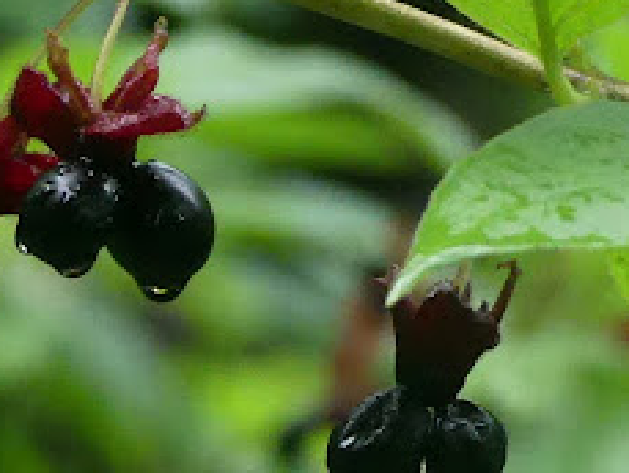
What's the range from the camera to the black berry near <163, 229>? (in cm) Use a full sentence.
Along the camera's viewing axis, the black berry near <163, 229> is 18.3 centimetres out.
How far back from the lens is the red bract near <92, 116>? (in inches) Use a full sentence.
Looking through the camera, the red bract near <92, 116> is about 7.4 inches away.
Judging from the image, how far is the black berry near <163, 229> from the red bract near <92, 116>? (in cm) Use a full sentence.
The direct distance between the black berry near <163, 229> and the red bract near <92, 116> works out to 1.0 centimetres.
